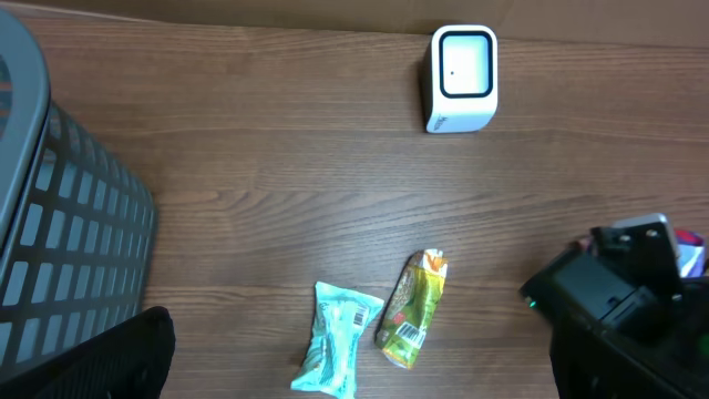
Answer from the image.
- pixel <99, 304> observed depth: 0.321 m.
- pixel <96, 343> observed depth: 0.070 m.
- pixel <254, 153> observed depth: 0.494 m.
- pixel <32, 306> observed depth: 0.233 m.
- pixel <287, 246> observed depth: 0.470 m.
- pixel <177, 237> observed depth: 0.460 m.
